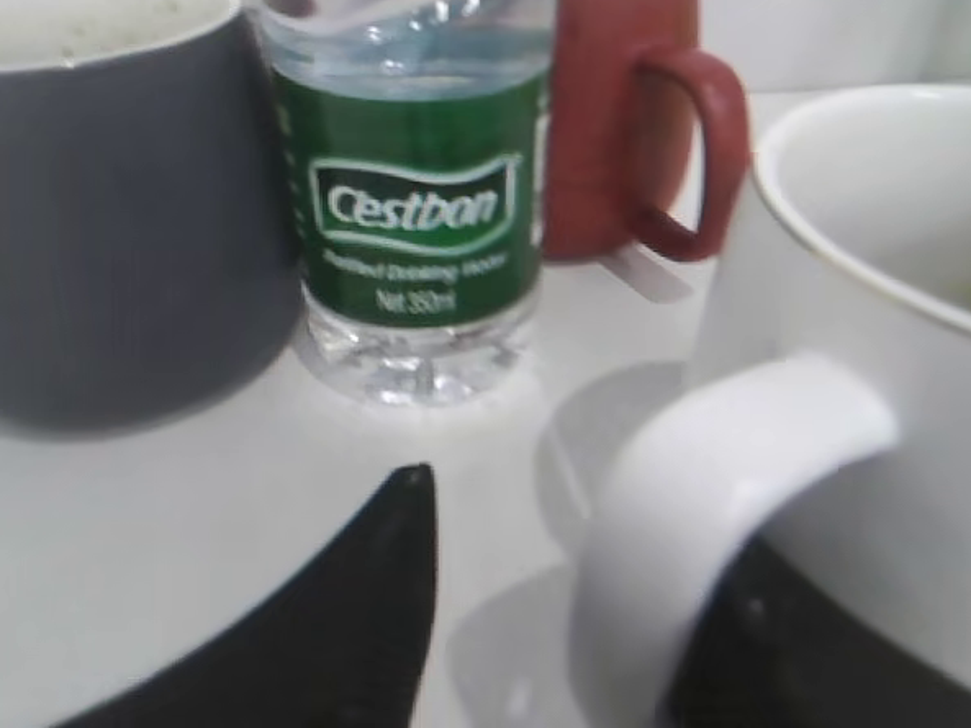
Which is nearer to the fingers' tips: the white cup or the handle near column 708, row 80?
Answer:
The white cup.
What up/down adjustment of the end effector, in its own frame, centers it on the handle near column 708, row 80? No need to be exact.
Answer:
Up: 5 cm.
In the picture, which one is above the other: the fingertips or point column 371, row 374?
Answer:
Point column 371, row 374.
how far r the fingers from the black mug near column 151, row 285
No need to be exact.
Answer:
Approx. 10 cm.
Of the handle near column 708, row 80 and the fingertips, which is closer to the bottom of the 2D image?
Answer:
The fingertips.
